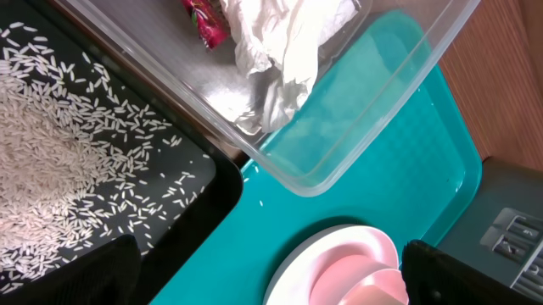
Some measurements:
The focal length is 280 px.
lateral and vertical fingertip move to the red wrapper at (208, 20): 4 cm left, 7 cm up.
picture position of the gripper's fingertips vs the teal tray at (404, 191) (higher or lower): Lower.
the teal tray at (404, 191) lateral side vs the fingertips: Right.
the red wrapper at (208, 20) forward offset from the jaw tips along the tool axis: 14 cm.
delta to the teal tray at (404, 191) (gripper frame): 17 cm right, 12 cm down, 22 cm forward.
